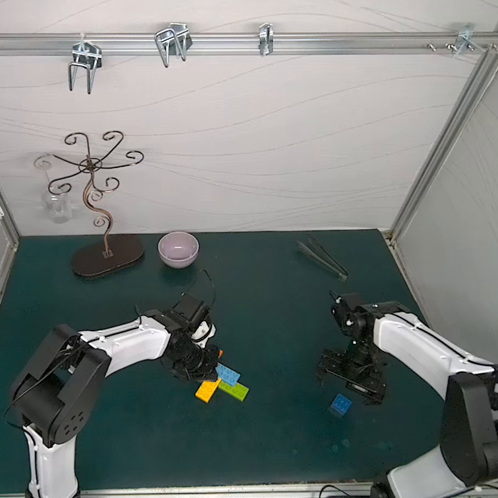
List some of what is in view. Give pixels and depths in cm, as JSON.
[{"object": "small blue lego brick", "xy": [341, 404], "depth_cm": 88.6}, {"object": "black tongs", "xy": [332, 265], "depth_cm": 115.4}, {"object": "small glass bottle", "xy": [58, 206], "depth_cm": 99.6}, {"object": "brown metal jewelry stand", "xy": [93, 261], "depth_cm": 114.3}, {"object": "pink bowl", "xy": [177, 250], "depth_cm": 115.9}]
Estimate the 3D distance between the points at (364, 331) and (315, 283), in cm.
50.0
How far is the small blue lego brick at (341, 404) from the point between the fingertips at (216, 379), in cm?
28.0
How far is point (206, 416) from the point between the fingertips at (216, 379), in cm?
8.2
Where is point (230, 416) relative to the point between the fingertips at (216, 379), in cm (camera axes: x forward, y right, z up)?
-1.7, 2.9, -7.7
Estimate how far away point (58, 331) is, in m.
0.54
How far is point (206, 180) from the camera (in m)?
1.13
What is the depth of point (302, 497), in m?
0.79
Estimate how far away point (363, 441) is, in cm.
85.0
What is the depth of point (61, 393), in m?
0.51
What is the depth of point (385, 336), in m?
0.63
